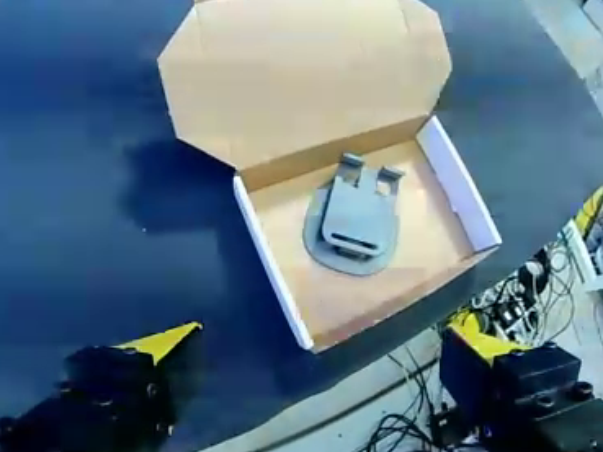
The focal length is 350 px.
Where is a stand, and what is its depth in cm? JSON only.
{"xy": [357, 224], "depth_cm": 28.1}
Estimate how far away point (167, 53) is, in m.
0.216
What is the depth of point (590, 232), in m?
1.348
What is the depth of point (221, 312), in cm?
25.7
